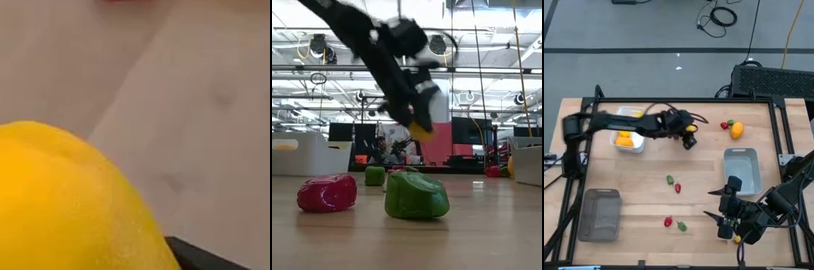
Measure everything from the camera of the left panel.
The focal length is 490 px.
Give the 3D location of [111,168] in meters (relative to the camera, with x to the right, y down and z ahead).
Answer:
(-0.005, 0.006, 0.096)

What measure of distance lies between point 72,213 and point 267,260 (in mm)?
146

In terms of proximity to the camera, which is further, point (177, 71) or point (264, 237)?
point (177, 71)

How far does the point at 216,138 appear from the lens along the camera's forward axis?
0.229 metres

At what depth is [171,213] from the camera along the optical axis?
0.688 feet

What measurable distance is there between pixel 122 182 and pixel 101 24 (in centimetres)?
16.7

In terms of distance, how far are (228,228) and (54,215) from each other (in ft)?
0.469

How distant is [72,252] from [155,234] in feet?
0.063

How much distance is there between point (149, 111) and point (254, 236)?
6.8cm

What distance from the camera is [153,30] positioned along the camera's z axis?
0.251 m

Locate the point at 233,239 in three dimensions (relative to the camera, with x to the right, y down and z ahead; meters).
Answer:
(0.038, 0.042, 0.209)

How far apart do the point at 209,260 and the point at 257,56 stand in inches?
6.69

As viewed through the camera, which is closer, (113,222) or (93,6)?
(113,222)

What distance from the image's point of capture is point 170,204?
0.211 meters

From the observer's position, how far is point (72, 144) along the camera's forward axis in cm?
9.6

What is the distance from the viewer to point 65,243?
7.7 centimetres

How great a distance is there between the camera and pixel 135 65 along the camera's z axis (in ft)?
0.789

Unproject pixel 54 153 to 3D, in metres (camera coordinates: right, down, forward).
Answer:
(-0.015, 0.003, 0.090)

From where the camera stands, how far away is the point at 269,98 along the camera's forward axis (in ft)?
0.795

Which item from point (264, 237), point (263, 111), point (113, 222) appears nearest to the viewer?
point (113, 222)

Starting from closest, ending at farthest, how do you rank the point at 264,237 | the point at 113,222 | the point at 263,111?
the point at 113,222
the point at 264,237
the point at 263,111

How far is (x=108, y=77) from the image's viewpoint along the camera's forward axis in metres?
0.235
